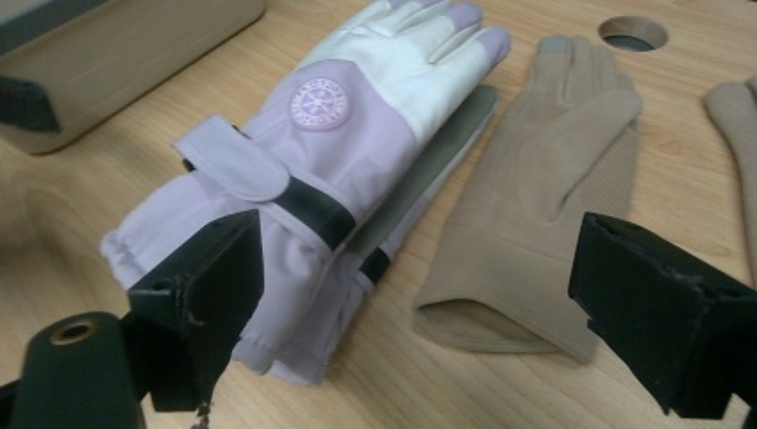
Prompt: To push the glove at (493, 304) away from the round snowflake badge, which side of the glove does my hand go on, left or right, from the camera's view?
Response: left

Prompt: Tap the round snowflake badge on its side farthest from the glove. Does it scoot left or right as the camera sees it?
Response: right

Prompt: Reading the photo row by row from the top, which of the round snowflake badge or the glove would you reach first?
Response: the round snowflake badge

